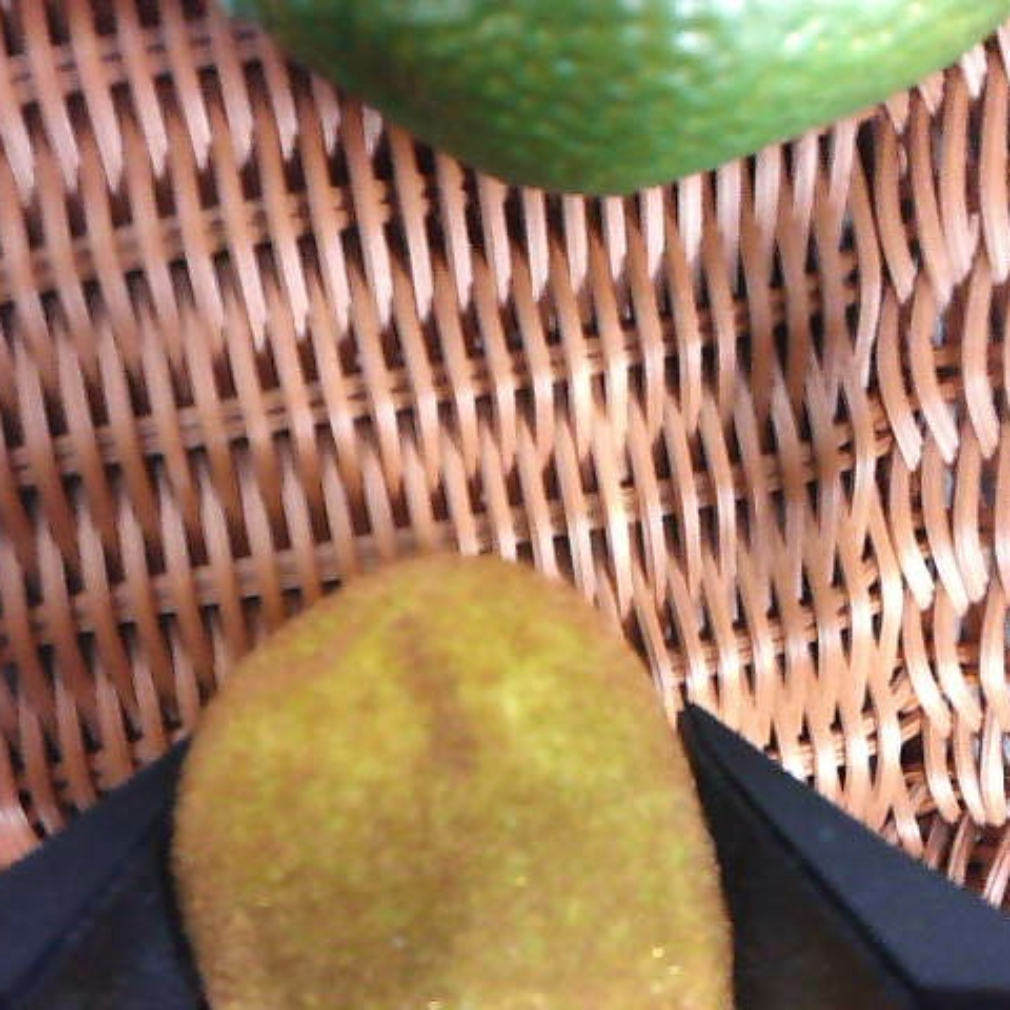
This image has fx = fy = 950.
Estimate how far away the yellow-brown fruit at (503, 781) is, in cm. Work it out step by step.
Real size ~ 4.9 cm
Edges: (182, 781), (693, 781)
Size in pixels = 693 - 182 = 511 px
Depth = focal length * real size / size in pixels = 950 * 4.9 / 511 = 9.1 cm
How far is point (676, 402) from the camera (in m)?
0.132
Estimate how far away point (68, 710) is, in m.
0.130
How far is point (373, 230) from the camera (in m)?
0.121
